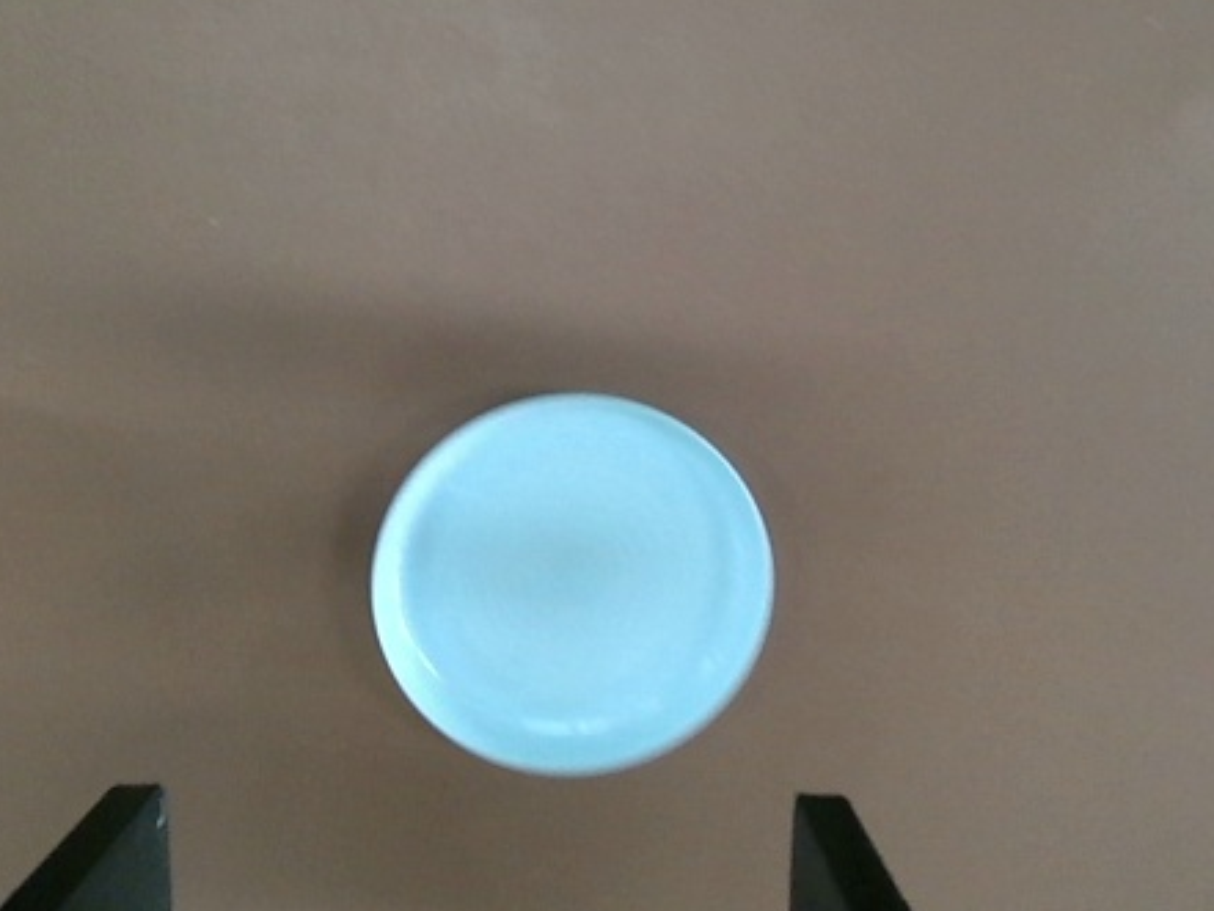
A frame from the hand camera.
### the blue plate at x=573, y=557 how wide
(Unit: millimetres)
187mm

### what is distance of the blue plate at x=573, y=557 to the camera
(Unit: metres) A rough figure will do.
I'd estimate 0.51m.

